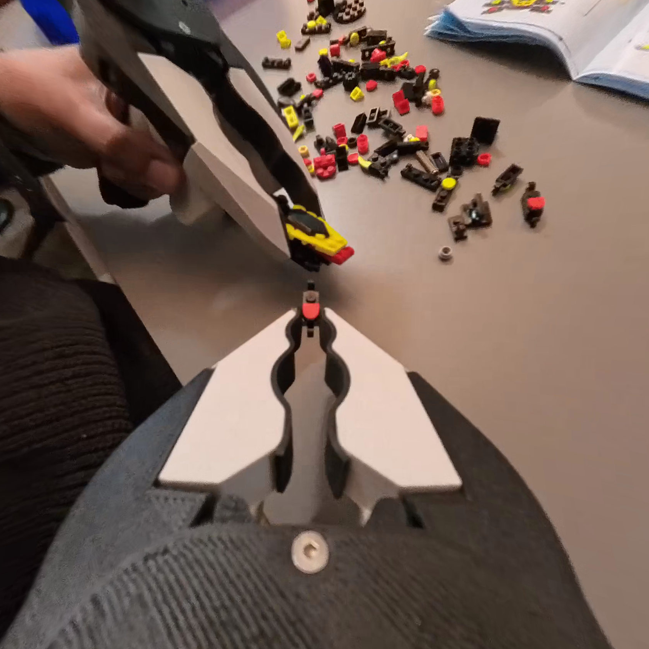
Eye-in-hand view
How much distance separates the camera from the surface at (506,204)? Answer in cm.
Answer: 20.7 cm
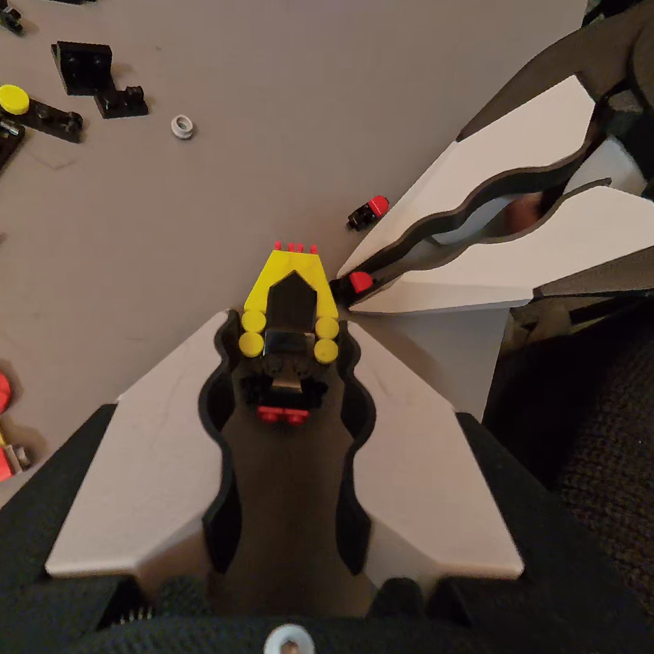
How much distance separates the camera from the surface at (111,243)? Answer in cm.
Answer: 13.8 cm
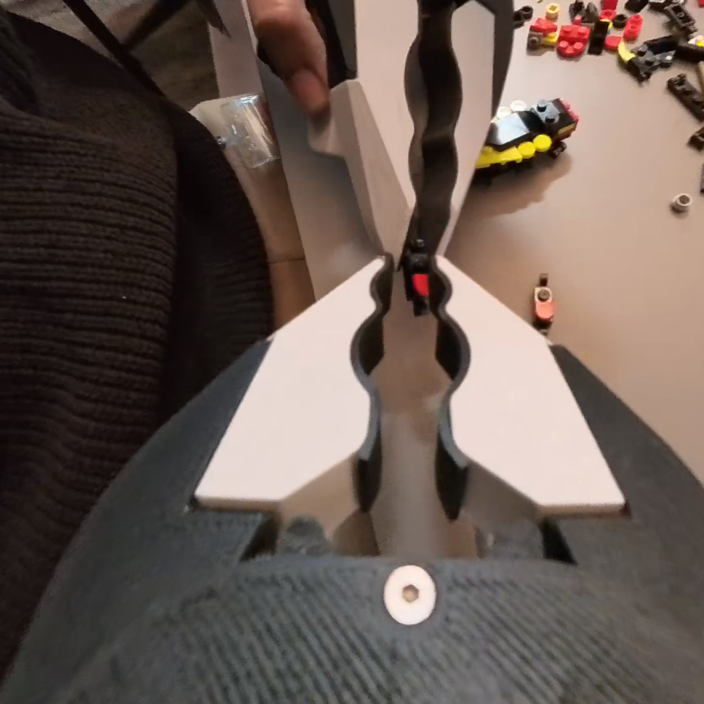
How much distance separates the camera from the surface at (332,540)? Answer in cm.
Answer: 18.8 cm
